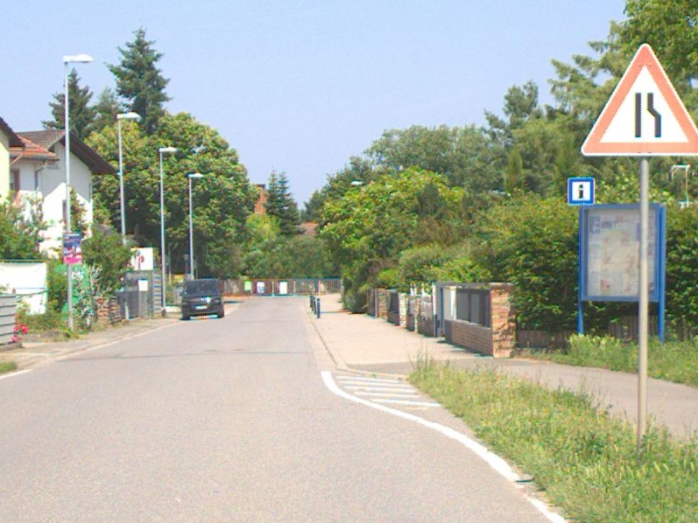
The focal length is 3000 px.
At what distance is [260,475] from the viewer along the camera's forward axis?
21925mm

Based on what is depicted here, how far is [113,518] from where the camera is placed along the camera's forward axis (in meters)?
18.1

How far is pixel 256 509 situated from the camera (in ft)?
61.7

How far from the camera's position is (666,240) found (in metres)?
46.3

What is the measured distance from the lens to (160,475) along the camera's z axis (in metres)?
21.9

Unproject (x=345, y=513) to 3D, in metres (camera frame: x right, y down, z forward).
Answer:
(-0.02, 1.55, 18.50)

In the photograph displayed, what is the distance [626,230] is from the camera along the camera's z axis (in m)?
47.2

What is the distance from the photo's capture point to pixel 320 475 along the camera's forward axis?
21942 millimetres

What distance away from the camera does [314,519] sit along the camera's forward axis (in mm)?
18059

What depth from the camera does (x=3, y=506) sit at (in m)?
19.2

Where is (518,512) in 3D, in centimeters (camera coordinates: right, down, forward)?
(105, 156, 1874)
